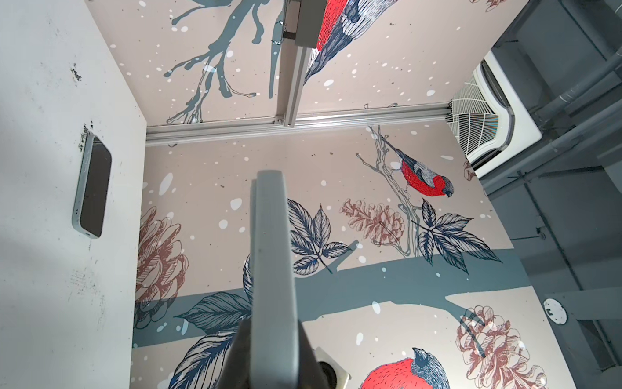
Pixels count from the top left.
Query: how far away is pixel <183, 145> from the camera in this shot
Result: Close to 828 mm.
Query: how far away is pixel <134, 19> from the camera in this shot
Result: Close to 510 mm.
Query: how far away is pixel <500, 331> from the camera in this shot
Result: Close to 789 mm.
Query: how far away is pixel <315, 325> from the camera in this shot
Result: Close to 719 mm.
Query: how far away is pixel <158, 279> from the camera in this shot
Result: Close to 694 mm.
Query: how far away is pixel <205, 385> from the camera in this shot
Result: Close to 644 mm.
